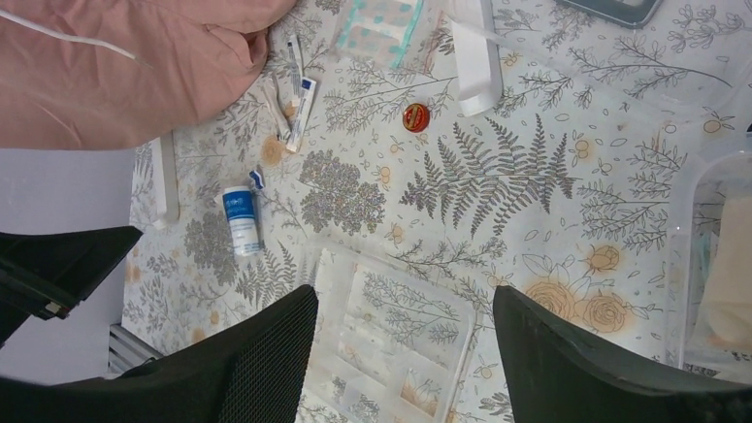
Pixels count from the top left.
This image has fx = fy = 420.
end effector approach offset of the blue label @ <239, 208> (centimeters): 26.6
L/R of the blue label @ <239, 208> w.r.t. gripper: left
